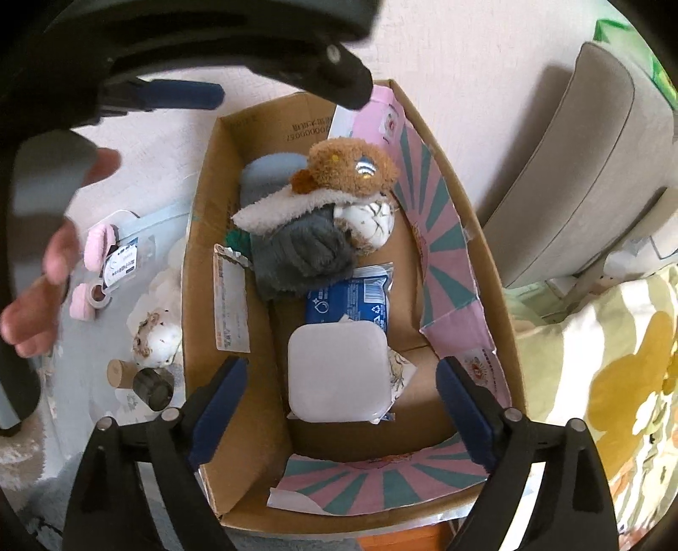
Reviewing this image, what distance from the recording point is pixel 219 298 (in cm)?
14.3

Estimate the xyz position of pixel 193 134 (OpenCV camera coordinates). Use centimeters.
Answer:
(-15.3, -16.0, 21.2)

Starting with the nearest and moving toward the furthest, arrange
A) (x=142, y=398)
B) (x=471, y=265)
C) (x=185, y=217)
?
(x=471, y=265), (x=142, y=398), (x=185, y=217)

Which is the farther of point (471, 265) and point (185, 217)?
point (185, 217)

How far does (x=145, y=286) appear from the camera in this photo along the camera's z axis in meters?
0.230

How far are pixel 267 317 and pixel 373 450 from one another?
0.432 feet

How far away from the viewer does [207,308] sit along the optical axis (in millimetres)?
130

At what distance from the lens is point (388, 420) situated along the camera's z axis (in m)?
0.164

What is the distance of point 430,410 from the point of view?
162mm

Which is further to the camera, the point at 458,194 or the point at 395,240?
the point at 395,240

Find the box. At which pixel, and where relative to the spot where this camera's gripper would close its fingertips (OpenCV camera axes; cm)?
[204, 237], offset (-8.2, -6.5, 1.3)

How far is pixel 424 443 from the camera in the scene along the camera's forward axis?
15.4 centimetres

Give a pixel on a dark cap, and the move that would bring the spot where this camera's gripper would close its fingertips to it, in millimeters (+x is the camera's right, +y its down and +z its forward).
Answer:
[153,388], offset (-172, 59, 54)

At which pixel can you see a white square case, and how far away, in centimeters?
(337, 371), 13.4 centimeters

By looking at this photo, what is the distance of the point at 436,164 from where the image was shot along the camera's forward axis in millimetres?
143

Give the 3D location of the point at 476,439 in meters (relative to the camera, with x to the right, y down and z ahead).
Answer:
(0.047, 0.052, 0.067)

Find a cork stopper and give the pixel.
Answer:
[117,373]

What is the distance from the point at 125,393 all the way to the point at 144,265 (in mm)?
152

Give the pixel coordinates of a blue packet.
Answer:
[352, 297]

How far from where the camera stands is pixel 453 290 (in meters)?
0.138

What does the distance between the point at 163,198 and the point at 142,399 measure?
0.775 ft

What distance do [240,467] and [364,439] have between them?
0.307 ft
